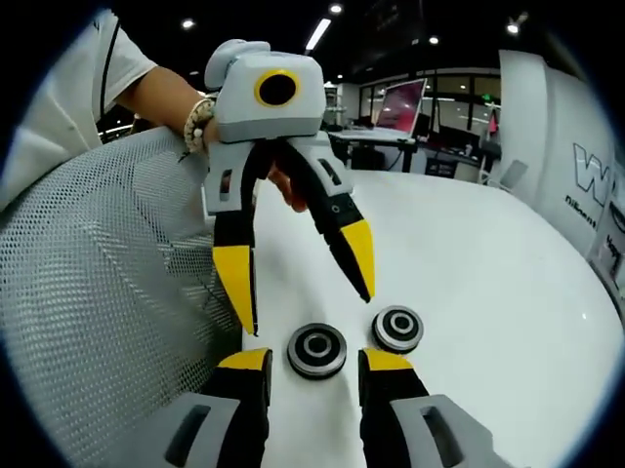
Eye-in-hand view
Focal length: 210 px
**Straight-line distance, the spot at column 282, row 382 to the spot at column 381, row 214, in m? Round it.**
0.31

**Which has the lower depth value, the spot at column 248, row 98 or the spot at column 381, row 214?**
spot at column 248, row 98

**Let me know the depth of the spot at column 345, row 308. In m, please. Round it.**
0.19

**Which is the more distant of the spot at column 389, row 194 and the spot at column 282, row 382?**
spot at column 389, row 194

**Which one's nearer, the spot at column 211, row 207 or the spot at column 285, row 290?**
spot at column 211, row 207

